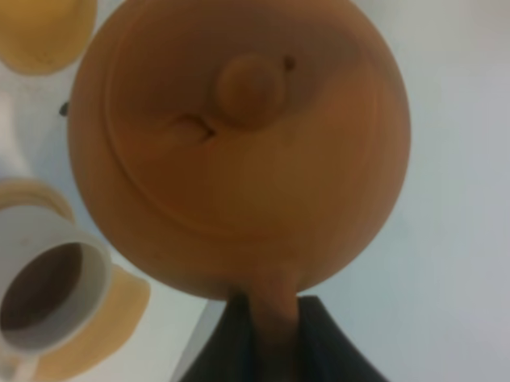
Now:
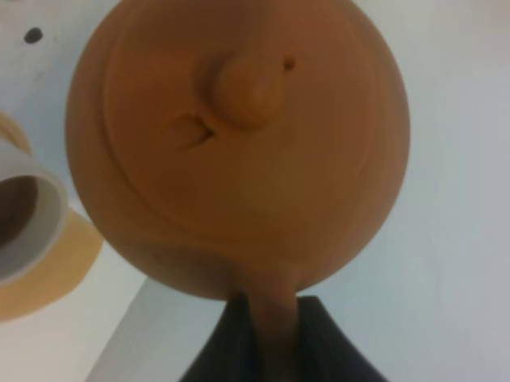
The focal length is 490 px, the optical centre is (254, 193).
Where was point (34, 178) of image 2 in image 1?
[78, 244]
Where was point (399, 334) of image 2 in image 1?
[463, 360]
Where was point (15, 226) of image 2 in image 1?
[64, 290]
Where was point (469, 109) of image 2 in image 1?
out of view
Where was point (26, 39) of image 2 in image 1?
[60, 113]
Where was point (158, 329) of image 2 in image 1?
hidden
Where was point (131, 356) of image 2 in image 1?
out of view
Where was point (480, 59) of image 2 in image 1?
out of view
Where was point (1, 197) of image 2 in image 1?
[49, 263]
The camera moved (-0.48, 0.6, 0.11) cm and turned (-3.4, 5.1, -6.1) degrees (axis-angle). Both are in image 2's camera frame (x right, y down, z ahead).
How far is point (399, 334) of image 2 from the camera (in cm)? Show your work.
Same point in image 1: (463, 360)
Lens distortion: small
Without the rotation = (463, 360) rotated by (3.4, -5.1, 6.1) degrees = (394, 341)
Disparity in y = 341 − 334 = 7 px, too small to triangulate
Depth by eye ≈ 43.3 cm
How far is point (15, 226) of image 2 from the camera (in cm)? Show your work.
Same point in image 1: (64, 290)
Lens distortion: small
Without the rotation = (64, 290) rotated by (3.4, -5.1, 6.1) degrees = (6, 240)
Disparity in y = 240 − 226 = 14 px
Pixels from centre = 240 − 193 = 47 px
Depth = (focal length × move down − pixels from centre × move ahead) ÷ disparity = (490 × 0.6 − 47 × 0.11) ÷ 14 = (294 − 5.17) ÷ 14 = 288.83 ÷ 14 = 20.6 cm
